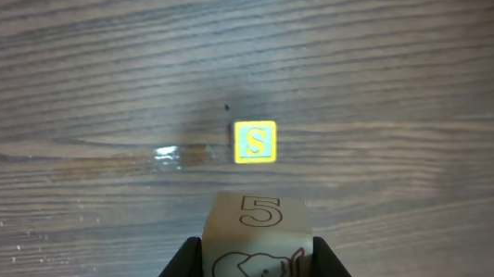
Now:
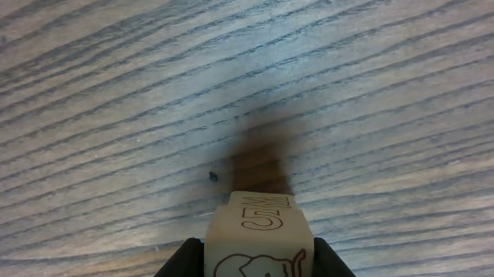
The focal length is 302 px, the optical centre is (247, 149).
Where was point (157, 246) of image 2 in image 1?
[184, 145]
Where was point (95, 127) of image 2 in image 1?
[158, 64]
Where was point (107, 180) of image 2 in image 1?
[160, 99]
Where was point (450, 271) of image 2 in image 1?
[346, 182]
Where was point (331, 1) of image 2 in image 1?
[309, 20]
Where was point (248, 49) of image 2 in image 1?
[260, 37]
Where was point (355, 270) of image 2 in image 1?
[297, 175]
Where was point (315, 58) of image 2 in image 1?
[295, 50]
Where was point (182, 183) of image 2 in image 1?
[207, 109]
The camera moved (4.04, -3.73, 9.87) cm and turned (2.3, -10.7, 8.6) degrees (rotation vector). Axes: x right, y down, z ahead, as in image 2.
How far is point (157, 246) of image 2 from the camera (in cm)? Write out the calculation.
In image 1: (184, 145)
Lens distortion: small
Without the rotation = (184, 145) rotated by (-2.3, 10.7, -8.6) degrees = (242, 162)
Disparity in x = 242 - 157 = 85 px
Pixels from centre = 242 - 247 = -5 px
Depth = (focal length × move right - pixels from centre × move ahead) / disparity = (302 × 4.04 - (-5) × 9.87) / 85 = (1220.08 - (-49.35)) / 85 = 1269.43 / 85 = 14.9 cm
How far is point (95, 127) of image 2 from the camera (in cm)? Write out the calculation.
In image 1: (158, 64)
Lens distortion: small
Without the rotation = (158, 64) rotated by (-2.3, 10.7, -8.6) degrees = (207, 89)
Disparity in x = 207 - 95 = 112 px
Pixels from centre = 207 - 247 = -40 px
Depth = (focal length × move right - pixels from centre × move ahead) / disparity = (302 × 4.04 - (-40) × 9.87) / 112 = (1220.08 - (-394.8)) / 112 = 1614.88 / 112 = 14.4 cm
